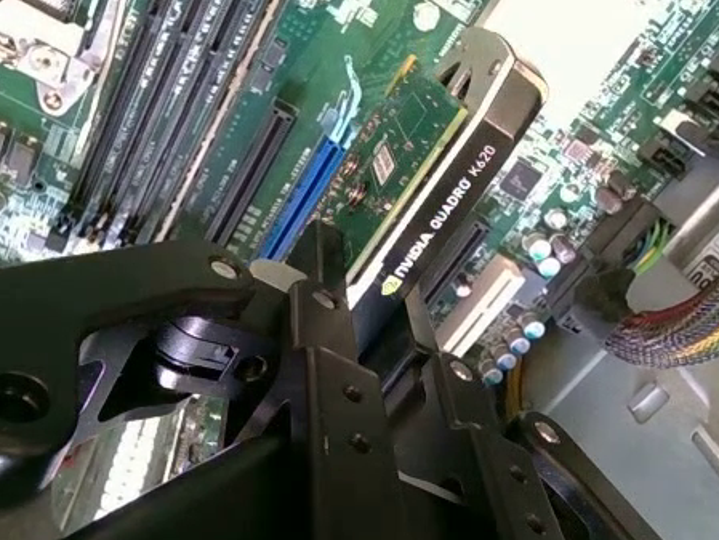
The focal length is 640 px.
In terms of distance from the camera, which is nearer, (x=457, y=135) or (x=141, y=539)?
(x=141, y=539)

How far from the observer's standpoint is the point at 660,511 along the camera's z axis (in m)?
0.190

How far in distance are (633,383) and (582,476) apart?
124 mm

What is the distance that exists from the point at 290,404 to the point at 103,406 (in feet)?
0.095

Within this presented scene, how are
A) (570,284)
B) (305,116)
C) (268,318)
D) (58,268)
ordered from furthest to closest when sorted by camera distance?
(570,284)
(305,116)
(268,318)
(58,268)

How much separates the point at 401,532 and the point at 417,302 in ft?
0.235

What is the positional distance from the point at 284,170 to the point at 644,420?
14.8cm

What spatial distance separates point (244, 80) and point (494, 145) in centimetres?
11.3

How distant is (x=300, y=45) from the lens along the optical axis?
8.06 inches

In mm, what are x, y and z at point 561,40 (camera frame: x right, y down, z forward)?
(63, -72, 206)

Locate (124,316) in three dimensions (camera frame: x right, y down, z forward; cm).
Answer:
(-3.2, 0.6, 8.6)

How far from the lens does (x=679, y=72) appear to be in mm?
220

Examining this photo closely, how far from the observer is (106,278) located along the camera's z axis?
0.089 metres

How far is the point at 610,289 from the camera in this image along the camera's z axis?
7.83 inches

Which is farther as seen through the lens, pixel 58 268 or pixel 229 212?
pixel 229 212

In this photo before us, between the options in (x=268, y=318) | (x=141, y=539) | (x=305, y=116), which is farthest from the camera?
(x=305, y=116)

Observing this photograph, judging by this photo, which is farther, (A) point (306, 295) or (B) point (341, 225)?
(B) point (341, 225)

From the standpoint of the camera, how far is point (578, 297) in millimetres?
201

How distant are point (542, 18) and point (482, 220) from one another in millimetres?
69

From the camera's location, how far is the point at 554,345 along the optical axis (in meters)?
0.259

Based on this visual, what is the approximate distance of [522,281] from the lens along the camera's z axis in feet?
0.775

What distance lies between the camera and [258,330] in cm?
10.7

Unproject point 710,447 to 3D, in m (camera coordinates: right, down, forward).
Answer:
(0.102, 0.052, 0.186)
